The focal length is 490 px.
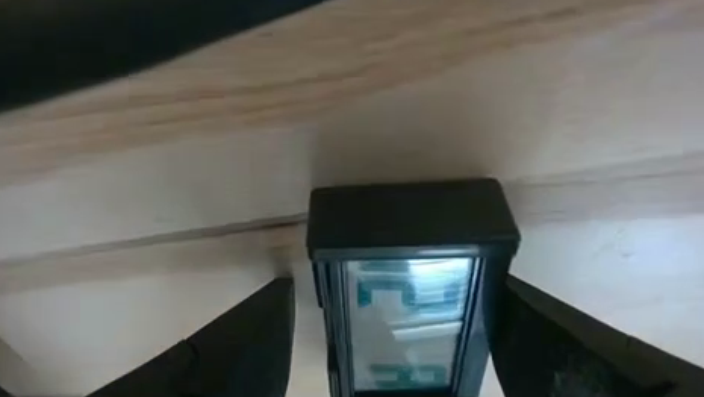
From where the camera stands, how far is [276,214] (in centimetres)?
9.6

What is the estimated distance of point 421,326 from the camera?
0.10 m

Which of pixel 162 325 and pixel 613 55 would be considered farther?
pixel 162 325

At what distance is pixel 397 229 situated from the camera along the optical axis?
84 mm

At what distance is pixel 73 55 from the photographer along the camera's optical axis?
7.5cm

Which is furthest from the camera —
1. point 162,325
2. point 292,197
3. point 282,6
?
point 162,325

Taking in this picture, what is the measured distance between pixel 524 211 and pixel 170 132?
0.07m

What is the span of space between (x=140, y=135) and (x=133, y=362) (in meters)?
0.07

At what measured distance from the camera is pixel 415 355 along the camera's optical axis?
0.10 meters

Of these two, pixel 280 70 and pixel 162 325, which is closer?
pixel 280 70

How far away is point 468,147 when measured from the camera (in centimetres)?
8.7

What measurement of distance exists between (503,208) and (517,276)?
2.9 centimetres

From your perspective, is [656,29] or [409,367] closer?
[656,29]

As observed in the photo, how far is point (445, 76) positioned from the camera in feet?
0.26

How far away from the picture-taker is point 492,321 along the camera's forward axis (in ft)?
0.32

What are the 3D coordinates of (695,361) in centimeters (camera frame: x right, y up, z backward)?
(9.3, -4.4, -13.1)

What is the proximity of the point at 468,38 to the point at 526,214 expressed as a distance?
3.9 cm

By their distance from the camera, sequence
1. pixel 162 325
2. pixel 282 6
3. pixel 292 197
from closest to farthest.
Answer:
pixel 282 6
pixel 292 197
pixel 162 325

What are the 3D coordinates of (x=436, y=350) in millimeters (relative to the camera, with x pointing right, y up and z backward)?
(17, -31, -100)

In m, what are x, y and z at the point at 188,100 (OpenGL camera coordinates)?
(-0.027, 0.016, -0.081)

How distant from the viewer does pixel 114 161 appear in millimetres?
88

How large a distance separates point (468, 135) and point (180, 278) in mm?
69

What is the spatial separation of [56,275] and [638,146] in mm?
121
